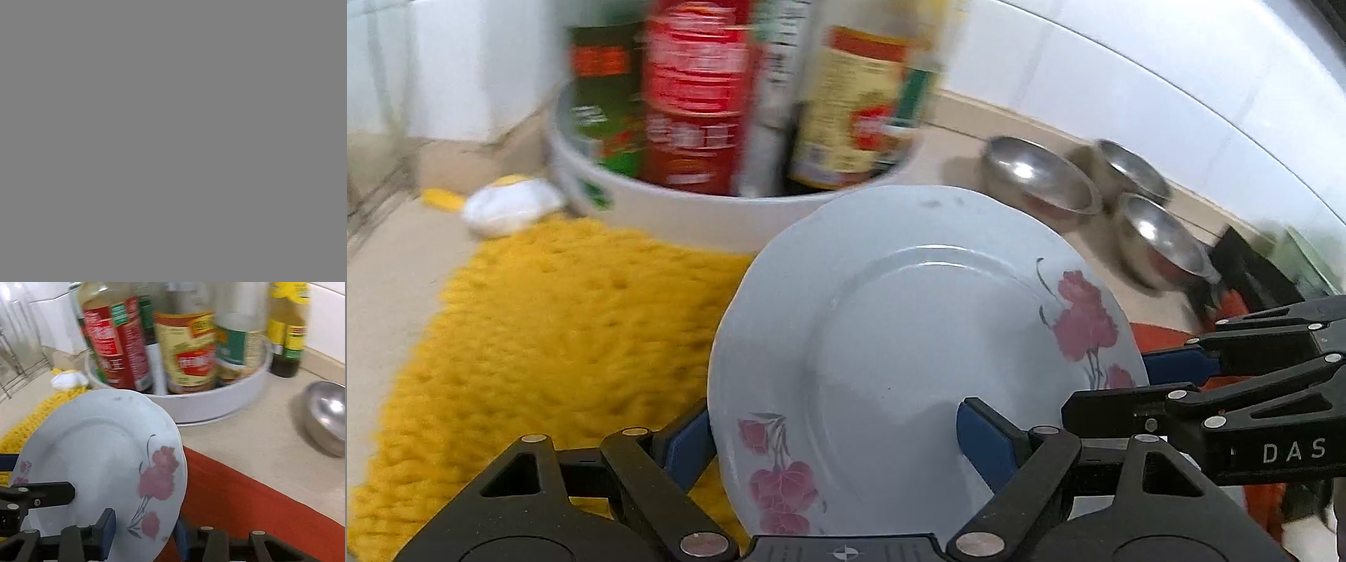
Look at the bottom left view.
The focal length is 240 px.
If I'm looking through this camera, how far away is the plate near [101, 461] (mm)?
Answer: It's 165 mm away.
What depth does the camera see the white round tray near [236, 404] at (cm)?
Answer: 30.2 cm or so.
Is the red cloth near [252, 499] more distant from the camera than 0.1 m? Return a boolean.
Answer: true
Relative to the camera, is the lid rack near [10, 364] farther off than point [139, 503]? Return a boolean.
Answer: true
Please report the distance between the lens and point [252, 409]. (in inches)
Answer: Its depth is about 13.1 in.
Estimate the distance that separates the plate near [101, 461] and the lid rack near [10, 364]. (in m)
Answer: It's about 0.395 m.
